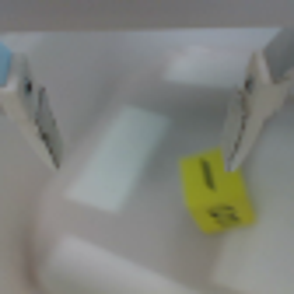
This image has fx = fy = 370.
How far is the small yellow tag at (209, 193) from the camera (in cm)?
21.9
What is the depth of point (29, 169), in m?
0.306
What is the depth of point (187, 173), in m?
0.233
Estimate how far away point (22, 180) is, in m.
0.301
